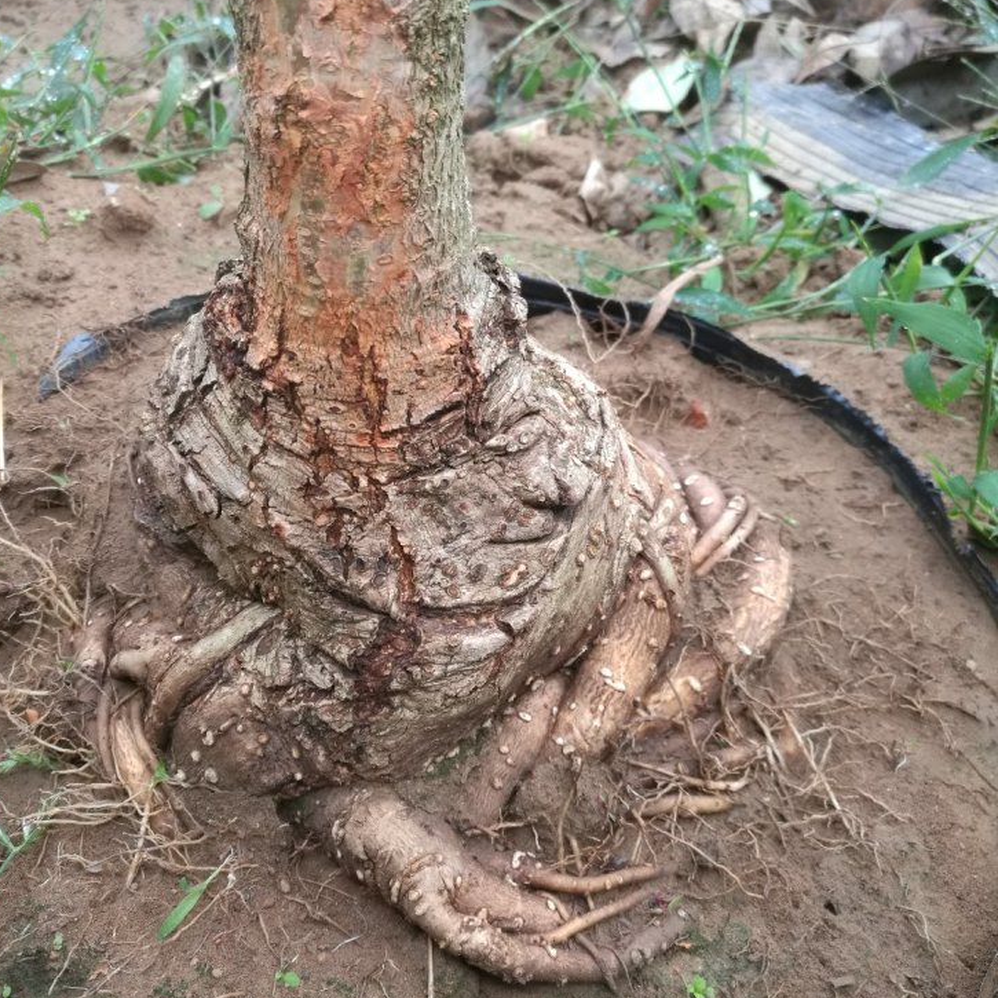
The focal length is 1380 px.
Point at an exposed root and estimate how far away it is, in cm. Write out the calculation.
Position in the image: (468, 894)
Opposite edges: (298, 808), (636, 967)
Apparent size = sqrt((636 - 298)^2 + (967 - 808)^2) = 374 px
Real size: about 11.9 cm
Depth = focal length * real size / apparent size = 1380 * 11.9 / 374 = 43.9 cm
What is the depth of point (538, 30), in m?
0.86
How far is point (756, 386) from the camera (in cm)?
60.5
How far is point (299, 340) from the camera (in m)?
0.41
